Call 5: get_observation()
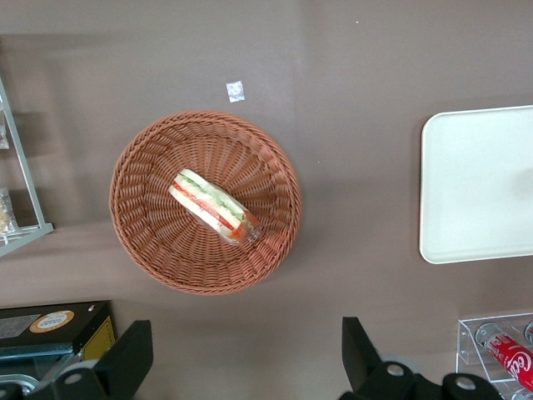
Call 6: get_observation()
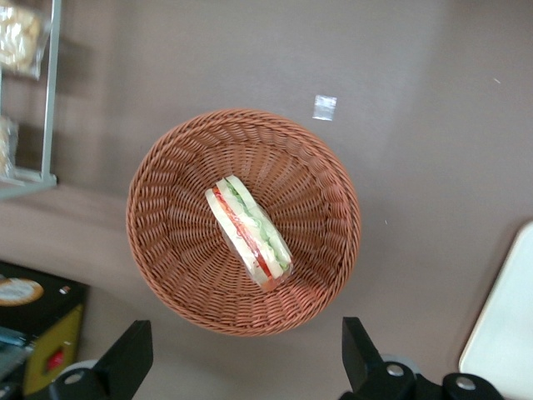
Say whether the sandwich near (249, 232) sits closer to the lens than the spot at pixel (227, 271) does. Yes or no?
yes

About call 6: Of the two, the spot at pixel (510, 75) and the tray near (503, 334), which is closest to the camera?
the spot at pixel (510, 75)

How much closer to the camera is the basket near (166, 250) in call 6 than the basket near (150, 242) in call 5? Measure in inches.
3.5in

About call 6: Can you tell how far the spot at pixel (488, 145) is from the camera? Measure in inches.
about 16.5in

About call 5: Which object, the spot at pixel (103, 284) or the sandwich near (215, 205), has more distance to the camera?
the spot at pixel (103, 284)

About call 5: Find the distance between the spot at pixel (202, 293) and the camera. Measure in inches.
about 20.9in

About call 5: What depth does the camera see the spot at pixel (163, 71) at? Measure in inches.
about 20.0in

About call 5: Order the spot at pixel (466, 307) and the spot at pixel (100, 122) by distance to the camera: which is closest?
the spot at pixel (100, 122)

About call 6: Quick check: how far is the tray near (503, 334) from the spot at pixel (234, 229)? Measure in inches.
about 16.7in

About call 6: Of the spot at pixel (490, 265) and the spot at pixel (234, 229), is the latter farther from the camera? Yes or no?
no

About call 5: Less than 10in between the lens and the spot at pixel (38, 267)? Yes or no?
no

